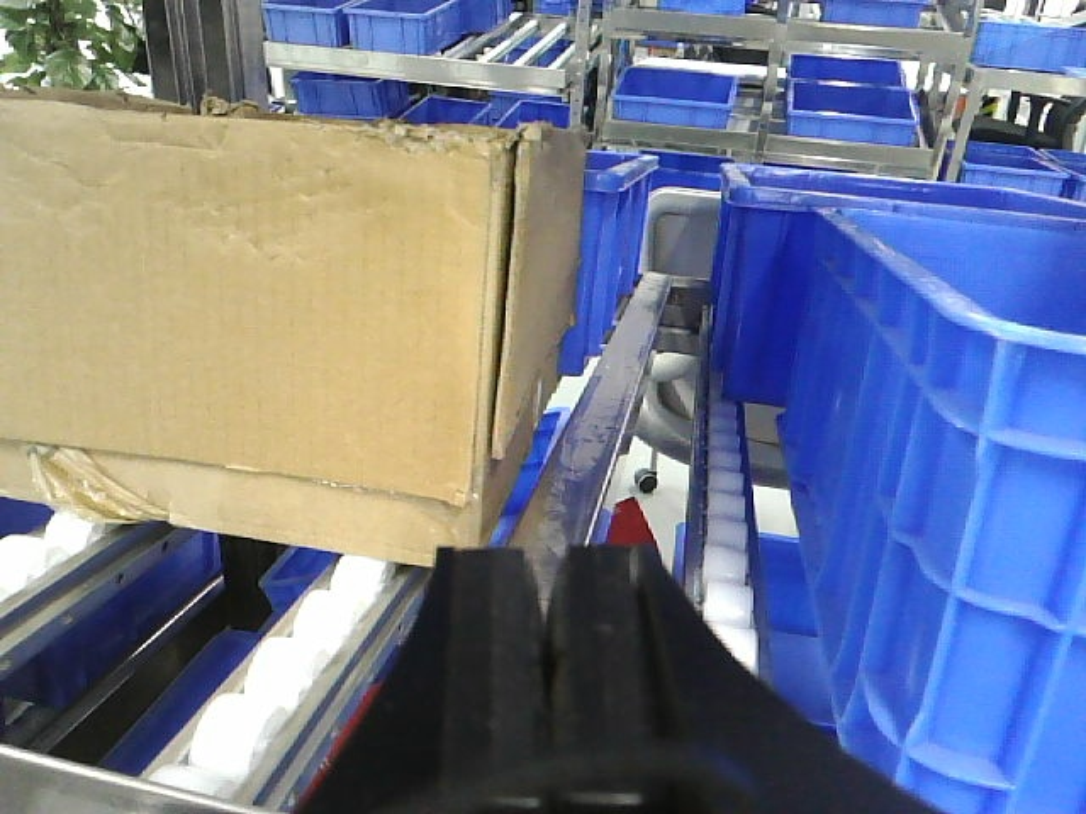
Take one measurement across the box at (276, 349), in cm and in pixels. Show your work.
True span ≈ 19.4 cm
Edges: (263, 538), (293, 118)
Span in the image = √((293 - 263)² + (538 - 118)²) = 421 px
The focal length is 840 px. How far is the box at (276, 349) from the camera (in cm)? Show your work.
Distance = focal length · true span / span in the image = 840 · 19.4 / 421 = 38.7 cm
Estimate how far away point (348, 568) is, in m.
0.391
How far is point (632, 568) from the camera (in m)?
0.105
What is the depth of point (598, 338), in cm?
70.4
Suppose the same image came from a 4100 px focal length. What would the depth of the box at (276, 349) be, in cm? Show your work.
Distance = focal length · true span / span in the image = 4100 · 19.4 / 421 = 188.9 cm
